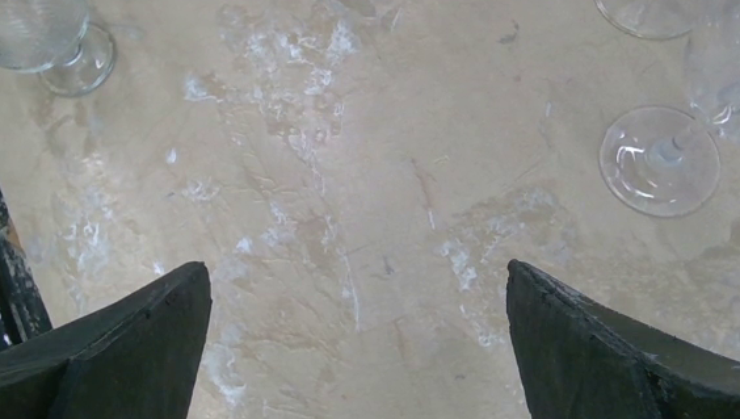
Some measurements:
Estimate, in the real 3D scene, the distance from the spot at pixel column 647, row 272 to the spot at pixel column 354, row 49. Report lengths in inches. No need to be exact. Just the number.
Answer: 9
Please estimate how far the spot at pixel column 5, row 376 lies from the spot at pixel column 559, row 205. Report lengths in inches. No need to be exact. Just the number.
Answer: 12
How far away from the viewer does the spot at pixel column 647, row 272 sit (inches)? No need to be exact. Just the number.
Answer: 13
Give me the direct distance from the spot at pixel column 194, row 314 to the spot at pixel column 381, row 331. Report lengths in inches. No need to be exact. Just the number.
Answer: 8
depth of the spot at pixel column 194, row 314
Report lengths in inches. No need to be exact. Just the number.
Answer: 5
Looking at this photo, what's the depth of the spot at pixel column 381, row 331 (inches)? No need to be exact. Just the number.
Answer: 13
